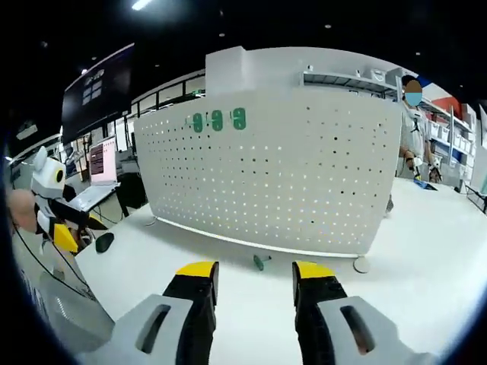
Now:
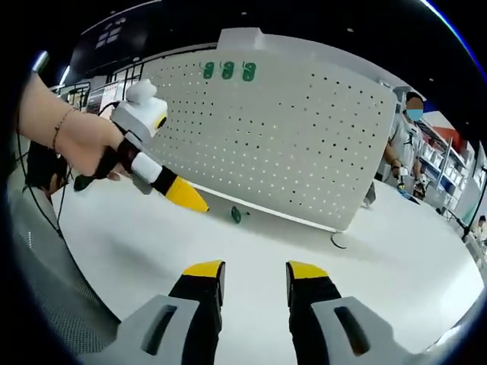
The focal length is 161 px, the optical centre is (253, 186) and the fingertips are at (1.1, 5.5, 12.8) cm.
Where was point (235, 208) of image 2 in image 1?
[256, 257]
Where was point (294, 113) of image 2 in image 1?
[297, 155]
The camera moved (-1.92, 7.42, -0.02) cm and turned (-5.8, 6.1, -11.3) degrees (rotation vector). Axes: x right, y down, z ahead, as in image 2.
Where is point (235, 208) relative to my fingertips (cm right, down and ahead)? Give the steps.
Match in image 1: (256, 257)
Lens distortion: too large to triangulate
Depth ≈ 35.1 cm
Right of the camera = (x - centre x) × depth / focal length = (235 - 253) × 35.1 / 161 = -3.9 cm
Down from the camera = (y - centre y) × depth / focal length = (208 - 186) × 35.1 / 161 = 4.8 cm
Offset = (right, down, depth) - fingertips = (-3.9, 4.8, 35.1) - (1.1, 5.5, 12.8) = (-5.0, -0.7, 22.3) cm
Between the fingers? no
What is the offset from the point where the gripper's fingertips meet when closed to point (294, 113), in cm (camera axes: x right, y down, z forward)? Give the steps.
Match in image 1: (297, 155)
Lens distortion: too large to triangulate
Depth ≈ 28.8 cm
Right of the camera ≈ 8.2 cm
Down from the camera ≈ -14.4 cm
Offset = (right, down, depth) - fingertips = (8.2, -14.4, 28.8) - (1.1, 5.5, 12.8) = (7.1, -19.9, 16.0) cm
Between the fingers? no
